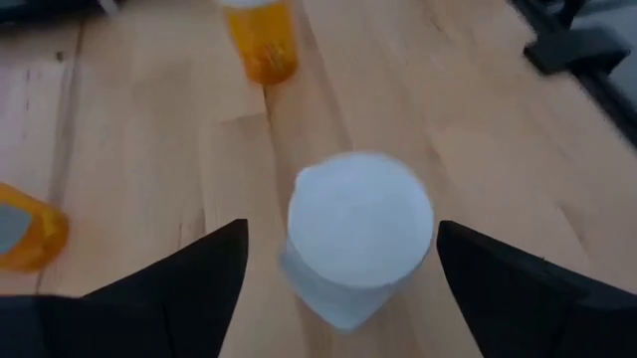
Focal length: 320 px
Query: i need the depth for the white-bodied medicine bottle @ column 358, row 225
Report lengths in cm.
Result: 8.2 cm.
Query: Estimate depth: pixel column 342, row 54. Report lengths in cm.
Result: 23.0 cm.
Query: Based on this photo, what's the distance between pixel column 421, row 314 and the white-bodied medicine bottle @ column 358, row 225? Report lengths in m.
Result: 0.091 m.
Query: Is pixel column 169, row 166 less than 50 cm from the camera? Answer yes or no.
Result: Yes.
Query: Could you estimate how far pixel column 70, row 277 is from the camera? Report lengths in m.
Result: 0.169 m.
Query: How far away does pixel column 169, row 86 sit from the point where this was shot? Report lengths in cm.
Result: 22.8 cm.
